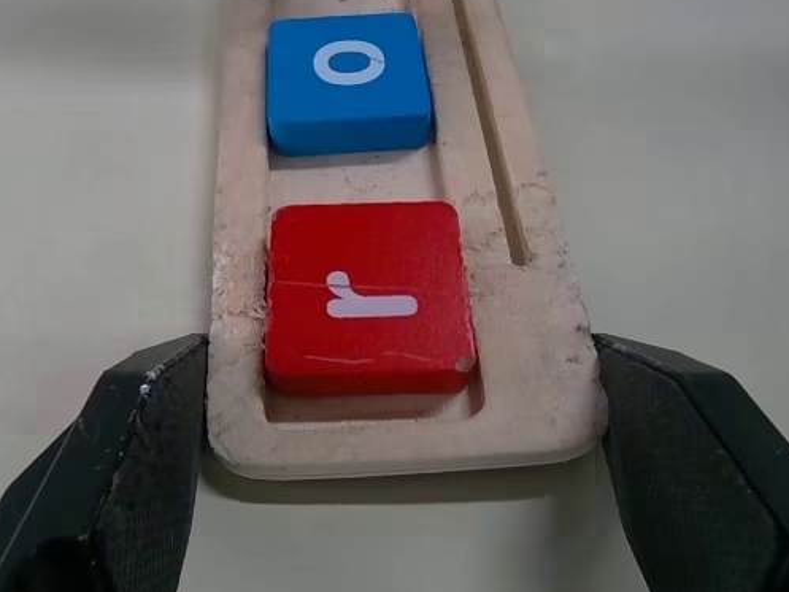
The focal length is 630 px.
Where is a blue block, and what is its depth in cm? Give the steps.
Pixel: (346, 76)
Edge pixels: (267, 89), (427, 79)
Size in the image = sqrt((427 - 267)^2 + (89 - 79)^2) = 160 px
Physical size ≈ 3.1 cm
Distance from the camera = focal length * physical size / size in the image = 630 * 3.1 / 160 = 12.2 cm
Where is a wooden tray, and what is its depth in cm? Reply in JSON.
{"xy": [534, 403], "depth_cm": 9.3}
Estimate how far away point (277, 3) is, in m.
0.145
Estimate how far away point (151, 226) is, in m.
0.111
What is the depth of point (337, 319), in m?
0.094
